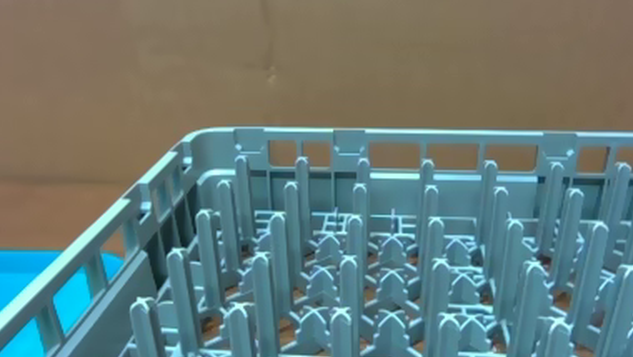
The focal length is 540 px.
Estimate depth: pixel [42, 282]. Measure in m. Roughly is fine. Number only. Answer: 0.28
Between pixel [150, 42] and pixel [90, 347], which is at greater depth? Answer: pixel [150, 42]
Tell me the distance between the camera and pixel [225, 75]. Measure in m. Roughly is fine. Number only. Answer: 0.60
Checking: how far is pixel [150, 42] from pixel [114, 179]? Measure in m. Roughly is fine. Number only. Answer: 0.18
How far away from the viewer does pixel [262, 187] sit? Measure in m. Roughly is fine. Number only. Answer: 0.52
Given pixel [395, 316] and pixel [114, 179], return the one farther from the camera. Answer: pixel [114, 179]
